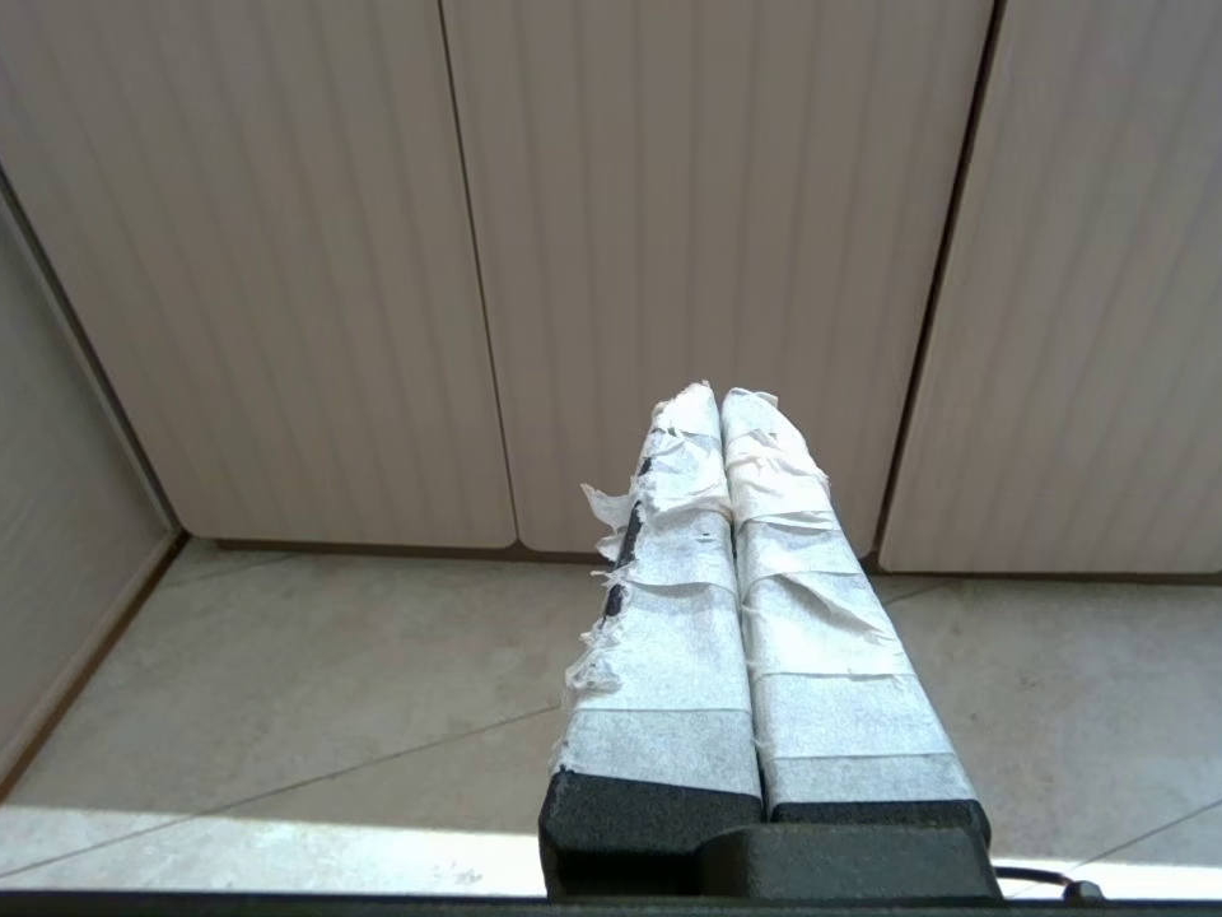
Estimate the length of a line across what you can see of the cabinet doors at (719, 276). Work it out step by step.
Physical size ≈ 41.7 cm
Opposite edges: (483, 276), (932, 276)
Apparent size = 932 − 483 = 449 px
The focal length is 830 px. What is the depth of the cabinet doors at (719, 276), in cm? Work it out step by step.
Depth = focal length × physical size / apparent size = 830 × 41.7 / 449 = 77.1 cm
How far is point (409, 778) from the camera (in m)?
0.838
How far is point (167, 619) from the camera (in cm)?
100.1
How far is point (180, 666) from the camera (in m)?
0.947
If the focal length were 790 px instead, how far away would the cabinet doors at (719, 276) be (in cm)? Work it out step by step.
Depth = focal length × physical size / apparent size = 790 × 41.7 / 449 = 73.4 cm
